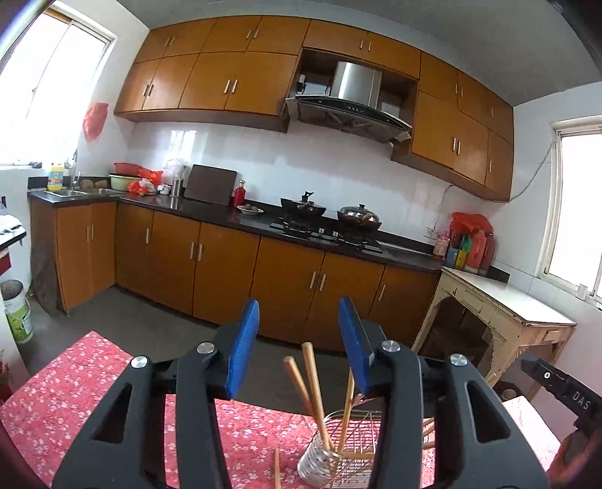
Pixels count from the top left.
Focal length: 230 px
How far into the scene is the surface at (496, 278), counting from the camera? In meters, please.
1.421 m
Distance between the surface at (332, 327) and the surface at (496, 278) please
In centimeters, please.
147.3 cm
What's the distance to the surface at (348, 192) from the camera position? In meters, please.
1.810 m
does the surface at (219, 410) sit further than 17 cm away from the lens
yes
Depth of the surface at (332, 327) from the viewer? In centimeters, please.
142.9 cm
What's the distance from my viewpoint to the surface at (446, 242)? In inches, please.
68.5 in
